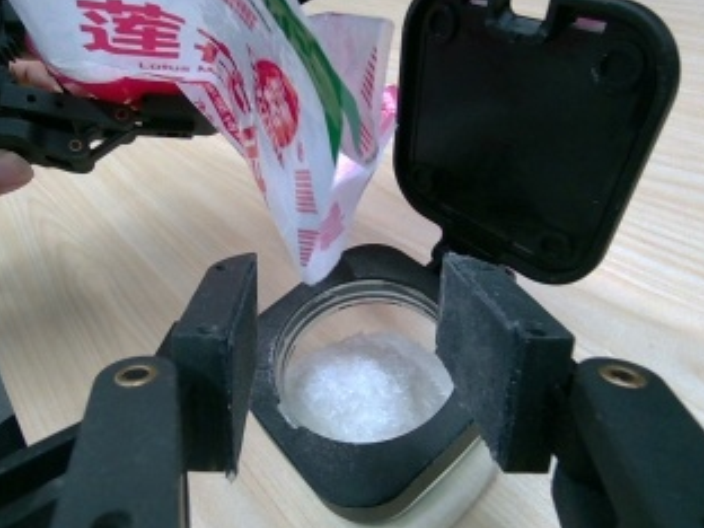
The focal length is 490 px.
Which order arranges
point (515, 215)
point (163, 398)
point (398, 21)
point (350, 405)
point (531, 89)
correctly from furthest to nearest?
point (398, 21) → point (350, 405) → point (515, 215) → point (531, 89) → point (163, 398)

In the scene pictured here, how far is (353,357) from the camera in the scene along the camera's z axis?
18.3cm

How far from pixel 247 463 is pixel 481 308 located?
16.7 centimetres

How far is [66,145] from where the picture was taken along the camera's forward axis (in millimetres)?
186

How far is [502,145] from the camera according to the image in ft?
0.45

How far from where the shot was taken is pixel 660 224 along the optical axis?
0.27 m

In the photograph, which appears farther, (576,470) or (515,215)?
(515,215)

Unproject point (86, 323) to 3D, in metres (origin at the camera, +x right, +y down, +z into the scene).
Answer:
(-0.163, 0.037, 0.288)

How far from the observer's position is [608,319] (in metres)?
0.24

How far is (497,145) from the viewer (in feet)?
0.46

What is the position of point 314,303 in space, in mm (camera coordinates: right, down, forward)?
(-13, 14, 168)

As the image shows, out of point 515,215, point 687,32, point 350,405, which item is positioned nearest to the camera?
point 515,215

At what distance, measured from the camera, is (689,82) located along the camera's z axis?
34.7 centimetres

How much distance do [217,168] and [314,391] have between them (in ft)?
0.83

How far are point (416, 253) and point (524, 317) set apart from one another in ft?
0.67

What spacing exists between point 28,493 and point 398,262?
0.425 ft

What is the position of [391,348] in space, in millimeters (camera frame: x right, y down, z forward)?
(15, 32, 191)

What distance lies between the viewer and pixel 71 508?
46 mm

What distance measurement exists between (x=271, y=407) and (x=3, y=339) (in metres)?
0.24

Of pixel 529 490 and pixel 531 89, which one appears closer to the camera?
pixel 531 89

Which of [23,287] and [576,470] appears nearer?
[576,470]

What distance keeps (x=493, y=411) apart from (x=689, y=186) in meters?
0.27

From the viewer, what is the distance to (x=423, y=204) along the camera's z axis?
0.17 meters
